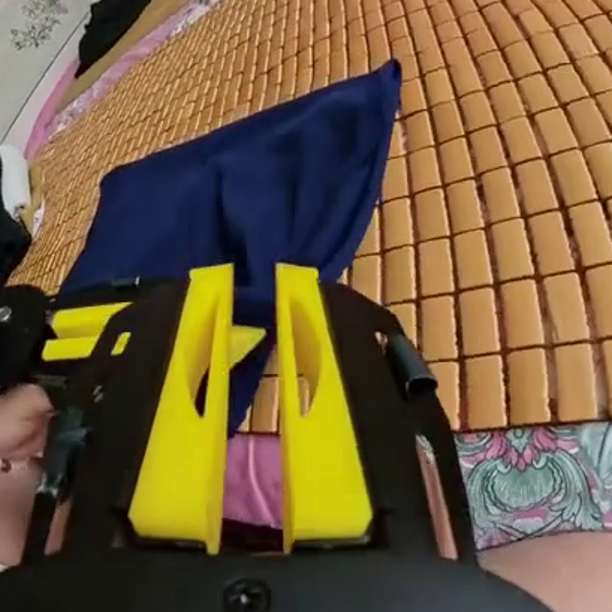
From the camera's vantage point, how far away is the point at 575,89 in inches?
9.42

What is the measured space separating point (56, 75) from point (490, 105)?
179.1 cm

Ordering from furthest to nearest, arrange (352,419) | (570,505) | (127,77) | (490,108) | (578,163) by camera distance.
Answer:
(127,77) > (490,108) > (578,163) > (570,505) > (352,419)

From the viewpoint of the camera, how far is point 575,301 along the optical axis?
8.07 inches

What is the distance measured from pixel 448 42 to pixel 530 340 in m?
0.274

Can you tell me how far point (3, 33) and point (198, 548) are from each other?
2.005m

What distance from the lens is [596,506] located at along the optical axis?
178 mm

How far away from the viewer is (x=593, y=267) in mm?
206

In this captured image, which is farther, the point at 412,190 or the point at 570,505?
the point at 412,190

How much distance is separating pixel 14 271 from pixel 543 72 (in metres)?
0.951

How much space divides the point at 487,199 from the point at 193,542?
10.22 inches

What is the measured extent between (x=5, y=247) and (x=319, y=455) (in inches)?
35.33

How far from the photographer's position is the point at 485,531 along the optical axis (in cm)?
20.4

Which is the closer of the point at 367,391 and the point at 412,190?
the point at 367,391

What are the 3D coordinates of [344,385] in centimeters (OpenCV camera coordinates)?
(0.8, 1.6, 8.3)

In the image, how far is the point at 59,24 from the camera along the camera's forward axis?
1396 millimetres

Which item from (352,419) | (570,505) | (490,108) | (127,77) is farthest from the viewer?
(127,77)

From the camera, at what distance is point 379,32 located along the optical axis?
1.260ft

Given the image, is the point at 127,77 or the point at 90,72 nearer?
the point at 127,77

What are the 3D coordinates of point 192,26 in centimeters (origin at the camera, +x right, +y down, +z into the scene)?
(-23.6, -61.1, 76.7)

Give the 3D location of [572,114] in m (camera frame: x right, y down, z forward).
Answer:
(0.184, -0.122, 0.236)

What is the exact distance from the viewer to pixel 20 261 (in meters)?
0.756

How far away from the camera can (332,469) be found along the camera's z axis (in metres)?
0.069
